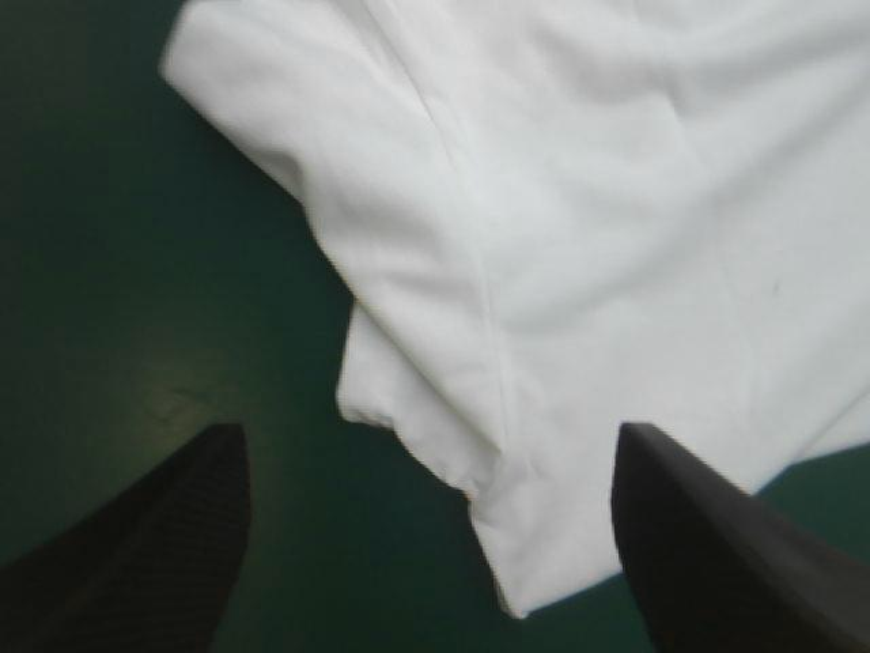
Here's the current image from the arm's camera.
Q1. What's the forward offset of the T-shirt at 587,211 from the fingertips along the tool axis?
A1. 5.9in

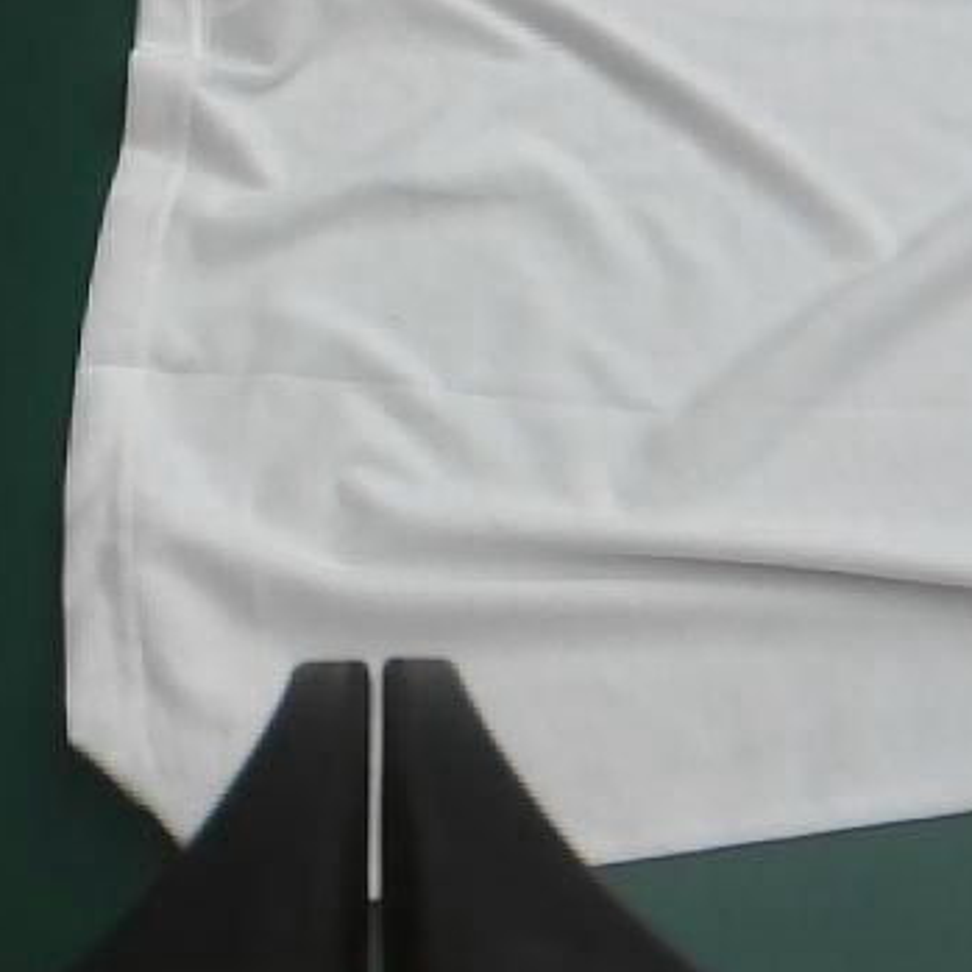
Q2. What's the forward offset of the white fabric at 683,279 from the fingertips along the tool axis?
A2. 12.5in

